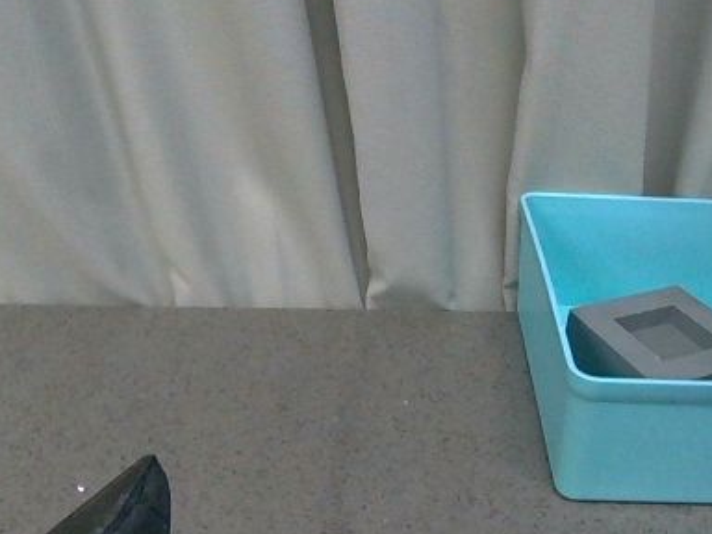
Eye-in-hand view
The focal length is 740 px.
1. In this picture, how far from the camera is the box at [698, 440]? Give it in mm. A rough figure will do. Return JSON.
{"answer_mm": 395}
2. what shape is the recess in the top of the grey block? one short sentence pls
The recess is square.
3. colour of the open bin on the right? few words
light turquoise blue
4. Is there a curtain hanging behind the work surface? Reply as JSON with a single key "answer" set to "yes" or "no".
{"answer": "yes"}
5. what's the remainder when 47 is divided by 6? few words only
remainder of 5
